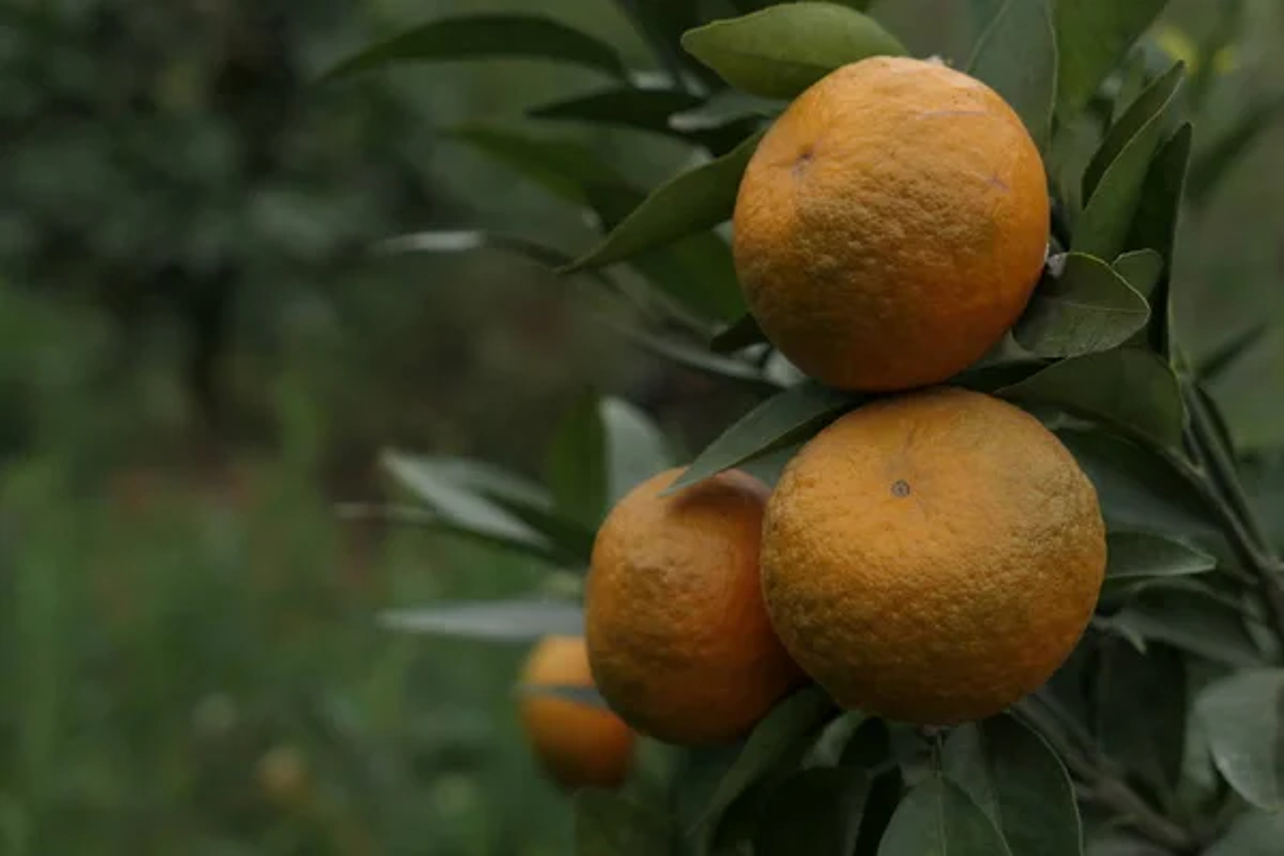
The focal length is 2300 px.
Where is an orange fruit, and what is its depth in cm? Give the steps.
Location: (934, 555)
Edge pixels: (771, 610), (1096, 503)
Size in pixels = √((1096 - 771)² + (610 - 503)²) = 342 px
Real size ≈ 6.8 cm
Distance = focal length · real size / size in pixels = 2300 · 6.8 / 342 = 45.7 cm
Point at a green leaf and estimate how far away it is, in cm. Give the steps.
Location: (486, 43)
Edge pixels: (326, 75), (608, 46)
Size in pixels = √((608 - 326)² + (75 - 46)²) = 283 px
Real size ≈ 7.0 cm
Distance = focal length · real size / size in pixels = 2300 · 7.0 / 283 = 56.9 cm
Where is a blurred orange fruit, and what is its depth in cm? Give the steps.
Location: (685, 610)
Edge pixels: (677, 469), (694, 743)
Size in pixels = √((694 - 677)² + (743 - 469)²) = 275 px
Real size ≈ 6.0 cm
Distance = focal length · real size / size in pixels = 2300 · 6.0 / 275 = 50.2 cm
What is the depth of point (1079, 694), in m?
0.581
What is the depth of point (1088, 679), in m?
0.574
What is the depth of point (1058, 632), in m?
0.464
